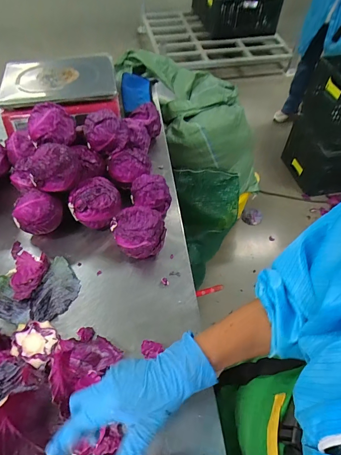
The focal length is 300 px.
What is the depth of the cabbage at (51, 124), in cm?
63.3
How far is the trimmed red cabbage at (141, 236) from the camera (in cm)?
57.7
